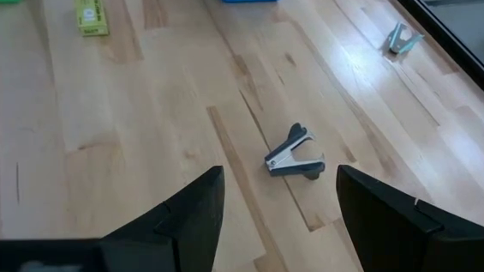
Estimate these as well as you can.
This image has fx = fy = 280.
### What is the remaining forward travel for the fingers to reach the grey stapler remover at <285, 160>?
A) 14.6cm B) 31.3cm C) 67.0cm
A) 14.6cm

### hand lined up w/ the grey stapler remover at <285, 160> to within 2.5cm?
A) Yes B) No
B) No

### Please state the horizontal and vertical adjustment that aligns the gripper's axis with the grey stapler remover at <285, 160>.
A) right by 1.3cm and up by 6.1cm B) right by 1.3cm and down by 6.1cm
B) right by 1.3cm and down by 6.1cm

